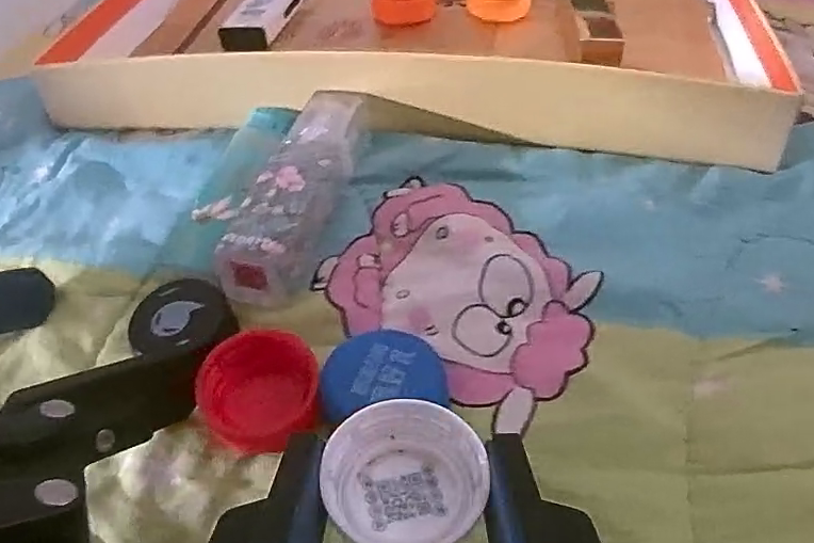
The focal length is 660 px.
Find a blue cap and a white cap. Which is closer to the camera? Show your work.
Blue cap: at (377, 367), depth ≈ 15.0 cm
White cap: at (401, 467), depth ≈ 11.5 cm
Depths: 11.5 < 15.0
Closer: white cap
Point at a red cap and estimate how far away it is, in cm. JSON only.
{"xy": [259, 377], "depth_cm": 15.7}
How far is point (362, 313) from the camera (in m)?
0.176
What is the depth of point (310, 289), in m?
0.183
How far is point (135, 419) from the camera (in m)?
0.130
